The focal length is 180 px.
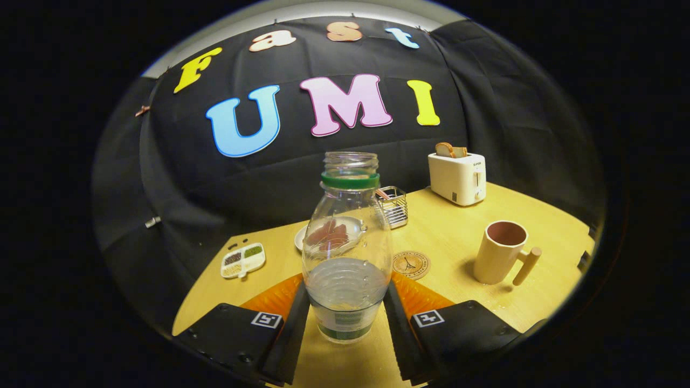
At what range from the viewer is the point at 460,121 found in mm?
786

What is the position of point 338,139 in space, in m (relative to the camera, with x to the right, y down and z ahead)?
(-0.039, -0.269, 0.631)

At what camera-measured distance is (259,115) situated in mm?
518

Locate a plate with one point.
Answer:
[302, 236]

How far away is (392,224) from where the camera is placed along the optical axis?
45.6 cm

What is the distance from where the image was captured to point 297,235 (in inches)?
20.21

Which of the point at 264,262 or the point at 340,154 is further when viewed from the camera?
the point at 264,262

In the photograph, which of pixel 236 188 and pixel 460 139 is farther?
pixel 460 139

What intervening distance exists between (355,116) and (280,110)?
292 millimetres

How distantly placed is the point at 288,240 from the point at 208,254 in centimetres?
51.9

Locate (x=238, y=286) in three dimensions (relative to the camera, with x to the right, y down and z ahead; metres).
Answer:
(-0.263, 0.233, 0.311)

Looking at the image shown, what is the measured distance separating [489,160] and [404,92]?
698 millimetres

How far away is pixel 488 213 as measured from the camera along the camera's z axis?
40.3 cm

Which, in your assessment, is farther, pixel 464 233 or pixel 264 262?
pixel 264 262

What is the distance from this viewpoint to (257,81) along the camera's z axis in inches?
18.34

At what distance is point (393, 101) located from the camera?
646 millimetres

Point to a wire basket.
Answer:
[394, 207]

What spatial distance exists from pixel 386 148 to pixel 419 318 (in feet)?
2.363

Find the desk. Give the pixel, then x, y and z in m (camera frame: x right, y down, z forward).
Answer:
[458,226], at (0.284, 0.076, 0.392)

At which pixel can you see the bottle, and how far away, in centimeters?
(347, 253), 8.9 centimeters

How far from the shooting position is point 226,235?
0.626 metres
